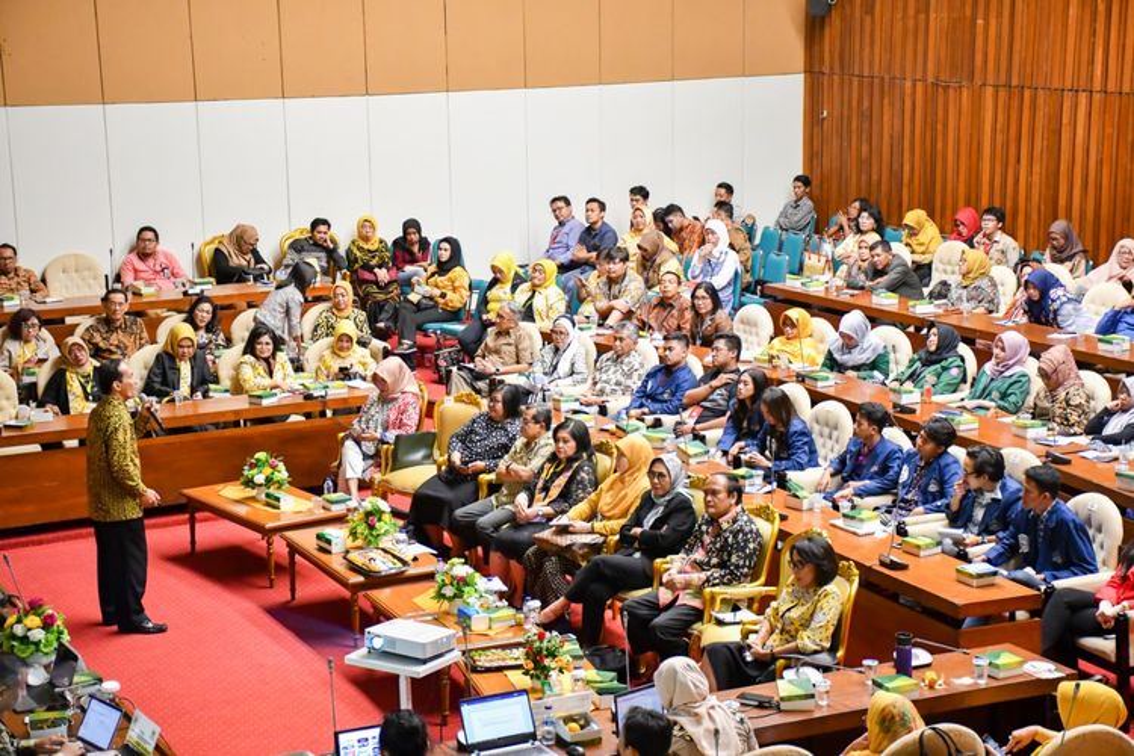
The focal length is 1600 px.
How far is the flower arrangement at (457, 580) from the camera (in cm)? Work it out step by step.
Endpoints: (434, 580), (482, 579)
Real size ≈ 22.3 cm
Apparent size = √((482 - 434)² + (580 - 579)²) = 48 px
Depth = focal length × real size / apparent size = 1600 × 22.3 / 48 = 743.3 cm
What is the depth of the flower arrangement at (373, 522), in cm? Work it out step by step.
Endpoints: (347, 526), (398, 526)
Real size ≈ 27.1 cm
Apparent size = 398 - 347 = 51 px
Depth = focal length × real size / apparent size = 1600 × 27.1 / 51 = 850.2 cm
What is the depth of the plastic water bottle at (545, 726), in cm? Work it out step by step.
Endpoints: (547, 702), (547, 745)
Real size ≈ 15.9 cm
Apparent size = 745 - 702 = 43 px
Depth = focal length × real size / apparent size = 1600 × 15.9 / 43 = 591.6 cm
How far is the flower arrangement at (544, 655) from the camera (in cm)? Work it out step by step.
Endpoints: (542, 628), (542, 684)
Real size ≈ 23.0 cm
Apparent size = 684 - 628 = 56 px
Depth = focal length × real size / apparent size = 1600 × 23.0 / 56 = 657.1 cm
